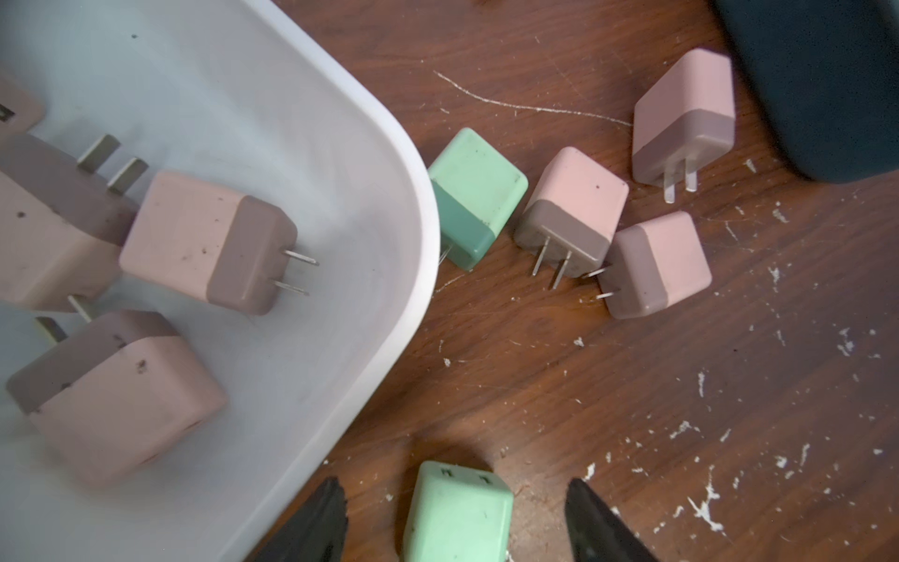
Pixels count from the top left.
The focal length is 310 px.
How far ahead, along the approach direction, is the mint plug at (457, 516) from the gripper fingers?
1.5 centimetres

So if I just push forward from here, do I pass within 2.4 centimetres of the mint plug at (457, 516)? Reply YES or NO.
NO

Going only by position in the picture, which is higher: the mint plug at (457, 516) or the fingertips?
the fingertips

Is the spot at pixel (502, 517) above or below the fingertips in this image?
below

